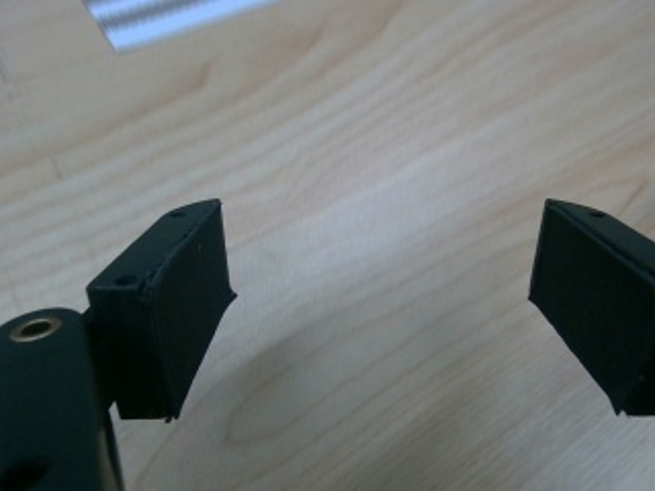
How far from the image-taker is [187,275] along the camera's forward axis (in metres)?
0.084

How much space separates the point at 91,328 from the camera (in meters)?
0.073

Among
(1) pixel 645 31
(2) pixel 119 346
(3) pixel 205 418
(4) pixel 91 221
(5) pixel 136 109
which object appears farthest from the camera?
(1) pixel 645 31

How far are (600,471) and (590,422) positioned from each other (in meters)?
0.011

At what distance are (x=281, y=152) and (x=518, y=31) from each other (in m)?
0.122

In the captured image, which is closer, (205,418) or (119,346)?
(119,346)

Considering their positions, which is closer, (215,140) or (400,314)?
(400,314)

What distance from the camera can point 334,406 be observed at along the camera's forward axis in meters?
0.108

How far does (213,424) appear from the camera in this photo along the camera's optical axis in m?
0.107

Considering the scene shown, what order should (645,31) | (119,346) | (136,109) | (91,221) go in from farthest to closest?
(645,31) > (136,109) > (91,221) > (119,346)

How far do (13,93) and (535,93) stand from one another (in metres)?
0.196

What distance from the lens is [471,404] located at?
0.354 ft

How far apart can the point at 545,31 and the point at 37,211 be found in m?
0.207

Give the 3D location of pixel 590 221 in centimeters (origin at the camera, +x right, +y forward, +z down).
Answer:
(5.2, 8.5, -0.5)

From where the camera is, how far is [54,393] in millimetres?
58

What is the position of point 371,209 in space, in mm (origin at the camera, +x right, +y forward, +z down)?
(14, 139, -11)

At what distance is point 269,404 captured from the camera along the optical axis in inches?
4.29

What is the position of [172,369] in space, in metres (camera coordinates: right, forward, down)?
(-0.027, 0.078, 0.022)

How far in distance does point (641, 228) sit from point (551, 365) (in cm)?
5.9

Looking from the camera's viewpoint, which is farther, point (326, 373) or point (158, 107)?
point (158, 107)

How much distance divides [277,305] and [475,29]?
150mm

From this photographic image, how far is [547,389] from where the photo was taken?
4.30 inches

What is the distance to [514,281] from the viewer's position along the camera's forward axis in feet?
0.410
